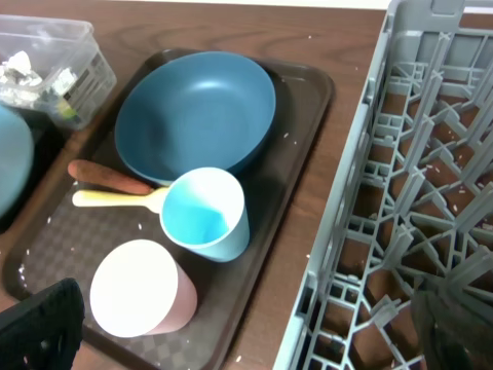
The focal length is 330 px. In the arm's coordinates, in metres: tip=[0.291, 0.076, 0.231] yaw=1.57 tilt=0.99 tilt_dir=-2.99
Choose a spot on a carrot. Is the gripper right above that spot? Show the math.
Carrot: at (104, 176)
Spot straight below the gripper: (289, 350)
Error right in the image: about -0.222 m
Error up in the image: about 0.201 m
Image right, in the arm's axes = (cos(yaw), sin(yaw)) = (cos(1.57), sin(1.57)) = (0.001, 1.000)
Image up, in the arm's axes = (-sin(yaw), cos(yaw)) = (-1.000, 0.001)
Move = error right * image right + error up * image up = -0.222 * (0.001, 1.000) + 0.201 * (-1.000, 0.001) = (-0.201, -0.222) m
New position = tip + move = (0.291, 0.076) + (-0.201, -0.222) = (0.090, -0.146) m
Distance to move = sqrt((-0.201)^2 + (-0.222)^2) = 0.299 m
Lined up (within 0.02 m)? 0.299 >= 0.02, so no
